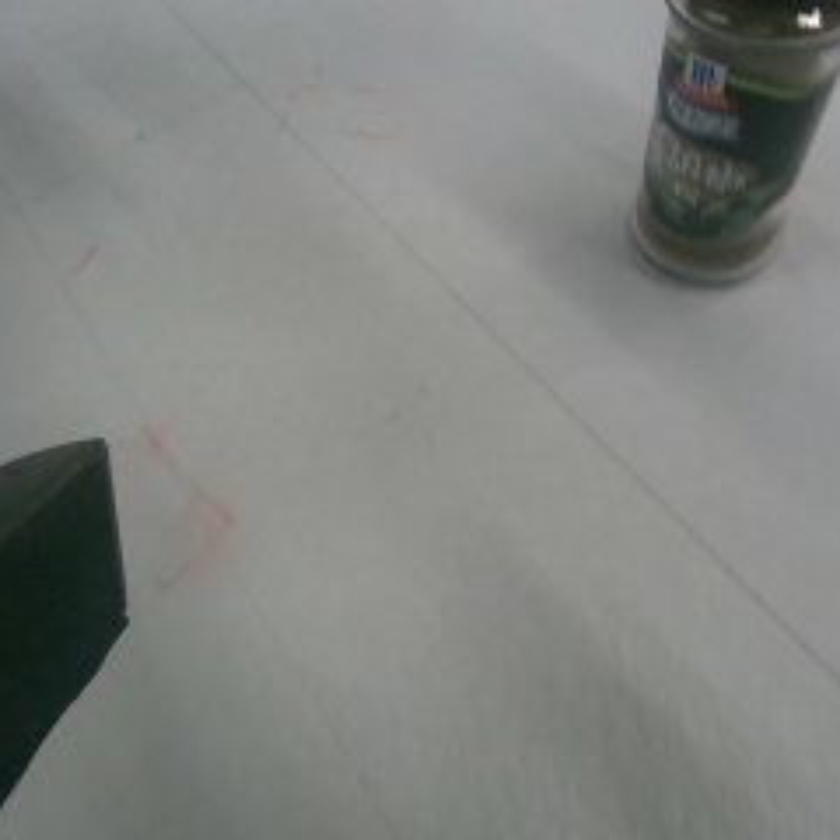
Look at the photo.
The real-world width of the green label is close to 35 millimeters.
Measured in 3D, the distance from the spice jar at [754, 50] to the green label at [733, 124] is 18 millimeters.
